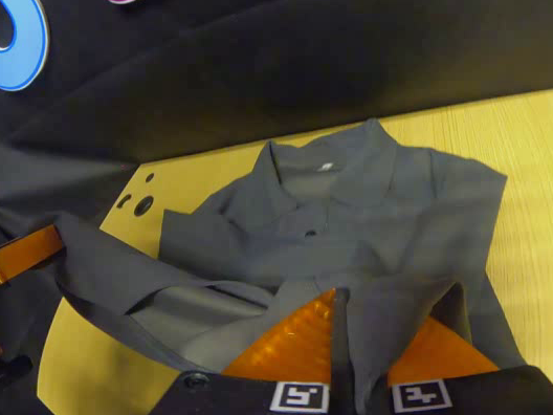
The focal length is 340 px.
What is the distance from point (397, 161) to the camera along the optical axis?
0.373 m

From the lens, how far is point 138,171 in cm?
74.9

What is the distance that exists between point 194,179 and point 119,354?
36.1cm

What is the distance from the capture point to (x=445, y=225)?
0.274 m

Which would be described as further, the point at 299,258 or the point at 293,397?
the point at 299,258

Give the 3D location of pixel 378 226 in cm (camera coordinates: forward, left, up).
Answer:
(33.1, -10.2, -2.4)

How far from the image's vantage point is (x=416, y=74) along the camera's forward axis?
1.082 ft

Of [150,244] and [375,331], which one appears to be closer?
[375,331]

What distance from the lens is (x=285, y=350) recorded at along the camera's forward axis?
0.104 meters

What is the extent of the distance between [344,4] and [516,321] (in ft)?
1.150

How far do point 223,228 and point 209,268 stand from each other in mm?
65

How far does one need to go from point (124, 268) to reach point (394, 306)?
17.6 cm

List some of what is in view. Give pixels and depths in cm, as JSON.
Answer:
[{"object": "shirt", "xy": [347, 208], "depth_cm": 36.9}]

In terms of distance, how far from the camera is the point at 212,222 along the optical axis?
43.8 centimetres

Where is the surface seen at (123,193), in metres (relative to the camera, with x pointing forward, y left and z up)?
(0.719, 0.354, 0.021)

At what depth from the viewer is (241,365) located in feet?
0.312

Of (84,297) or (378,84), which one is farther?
(378,84)

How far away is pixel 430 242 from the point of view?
275 mm
